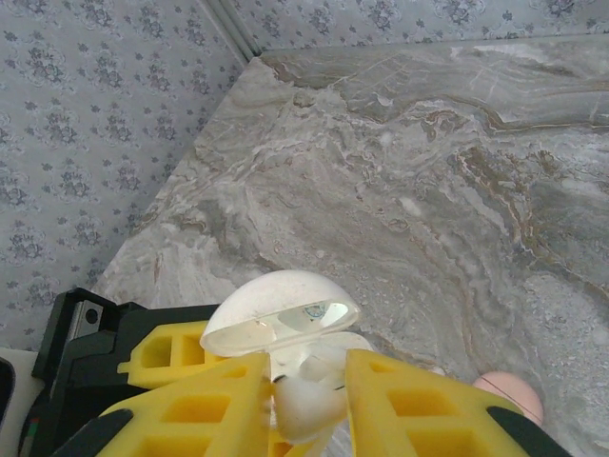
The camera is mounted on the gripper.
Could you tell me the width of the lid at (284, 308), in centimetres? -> Around 2.1 cm
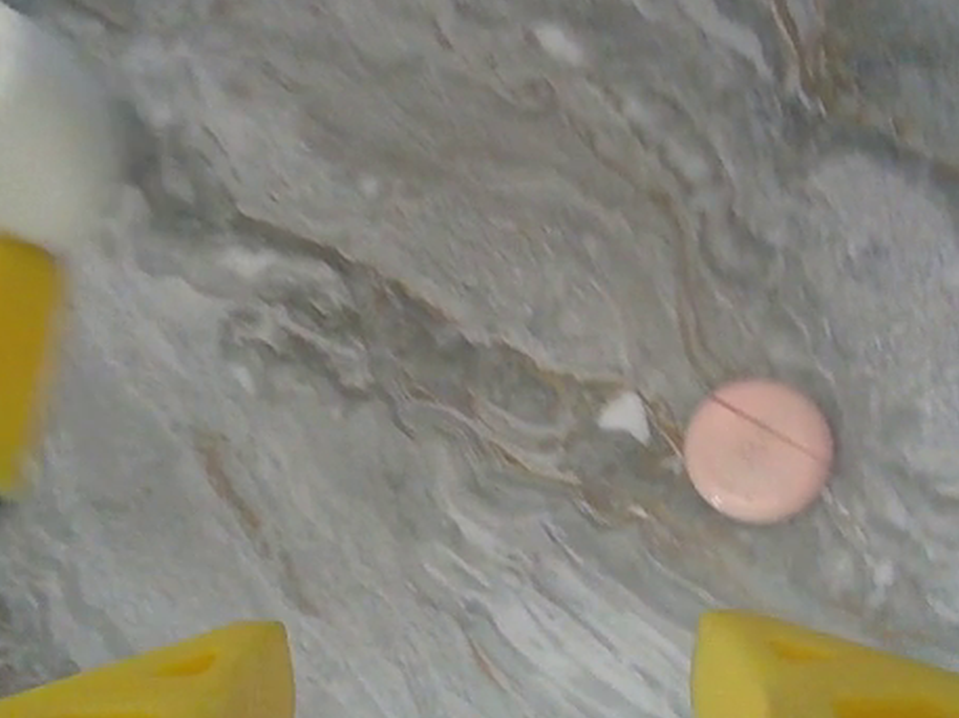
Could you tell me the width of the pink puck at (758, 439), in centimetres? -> Around 4.8 cm
